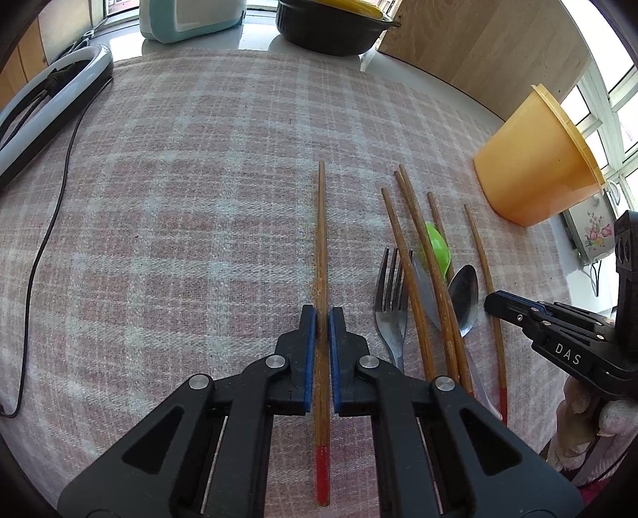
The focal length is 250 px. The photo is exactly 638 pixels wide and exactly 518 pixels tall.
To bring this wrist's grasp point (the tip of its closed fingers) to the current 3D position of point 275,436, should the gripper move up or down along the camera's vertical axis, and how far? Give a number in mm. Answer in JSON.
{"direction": "down", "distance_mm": 61}

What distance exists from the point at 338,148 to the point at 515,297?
0.187 metres

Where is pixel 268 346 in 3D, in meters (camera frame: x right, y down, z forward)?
(-0.027, 0.049, 0.118)

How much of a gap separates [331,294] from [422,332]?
62mm

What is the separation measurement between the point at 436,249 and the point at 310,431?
144mm

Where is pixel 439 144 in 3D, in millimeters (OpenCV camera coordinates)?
(134, -121, 235)

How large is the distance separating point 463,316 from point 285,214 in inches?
5.36

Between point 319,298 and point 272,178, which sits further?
point 272,178

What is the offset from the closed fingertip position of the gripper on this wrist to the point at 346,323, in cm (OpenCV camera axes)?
(1.5, 0.6, 0.3)

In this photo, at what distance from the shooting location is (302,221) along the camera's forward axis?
0.149 metres

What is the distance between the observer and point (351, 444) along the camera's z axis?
0.353ft

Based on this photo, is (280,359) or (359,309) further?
(359,309)

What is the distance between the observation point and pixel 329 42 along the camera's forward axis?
0.231 m

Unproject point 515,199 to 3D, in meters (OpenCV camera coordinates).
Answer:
(0.209, -0.056, 0.197)

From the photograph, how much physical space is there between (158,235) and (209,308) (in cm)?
5.2

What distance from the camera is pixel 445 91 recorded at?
13.31 inches

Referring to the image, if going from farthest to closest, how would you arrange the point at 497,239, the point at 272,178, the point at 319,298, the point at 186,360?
the point at 497,239 → the point at 272,178 → the point at 319,298 → the point at 186,360

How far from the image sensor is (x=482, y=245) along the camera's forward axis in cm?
19.6

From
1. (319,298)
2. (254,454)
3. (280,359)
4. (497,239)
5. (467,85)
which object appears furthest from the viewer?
(467,85)

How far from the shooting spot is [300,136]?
174mm

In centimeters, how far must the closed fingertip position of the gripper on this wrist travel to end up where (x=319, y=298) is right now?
0.9

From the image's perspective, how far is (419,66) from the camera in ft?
1.114

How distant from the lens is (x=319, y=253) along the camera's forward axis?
143mm

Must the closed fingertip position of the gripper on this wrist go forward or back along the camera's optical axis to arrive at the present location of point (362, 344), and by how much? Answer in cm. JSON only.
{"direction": "back", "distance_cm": 4.1}

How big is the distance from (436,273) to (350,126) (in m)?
0.141

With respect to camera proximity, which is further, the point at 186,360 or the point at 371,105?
the point at 371,105

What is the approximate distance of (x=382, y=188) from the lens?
17.9 cm
